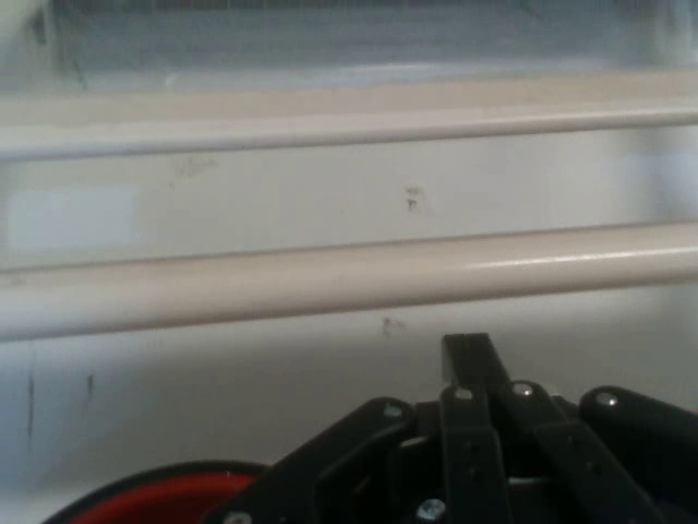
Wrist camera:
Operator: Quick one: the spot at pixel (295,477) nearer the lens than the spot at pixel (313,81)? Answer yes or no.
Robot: yes
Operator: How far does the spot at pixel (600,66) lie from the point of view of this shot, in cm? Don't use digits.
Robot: thirty-eight centimetres
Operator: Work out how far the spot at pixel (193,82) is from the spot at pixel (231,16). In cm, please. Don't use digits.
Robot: four centimetres
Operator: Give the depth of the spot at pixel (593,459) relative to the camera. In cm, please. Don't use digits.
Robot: eleven centimetres
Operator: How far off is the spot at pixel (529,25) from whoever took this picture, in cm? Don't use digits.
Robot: thirty-eight centimetres
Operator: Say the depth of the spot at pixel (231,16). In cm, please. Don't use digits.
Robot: thirty-six centimetres
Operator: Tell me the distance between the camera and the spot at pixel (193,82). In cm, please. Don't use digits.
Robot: thirty-five centimetres
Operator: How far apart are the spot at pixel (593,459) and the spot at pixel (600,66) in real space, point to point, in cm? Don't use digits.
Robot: thirty-two centimetres
